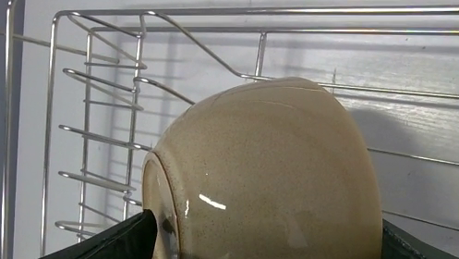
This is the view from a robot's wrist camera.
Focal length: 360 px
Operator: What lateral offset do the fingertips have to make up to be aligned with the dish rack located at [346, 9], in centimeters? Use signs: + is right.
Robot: 4.8
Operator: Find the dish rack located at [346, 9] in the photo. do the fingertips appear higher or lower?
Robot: lower
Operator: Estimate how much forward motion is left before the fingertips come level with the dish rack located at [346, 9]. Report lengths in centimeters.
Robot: 12.8
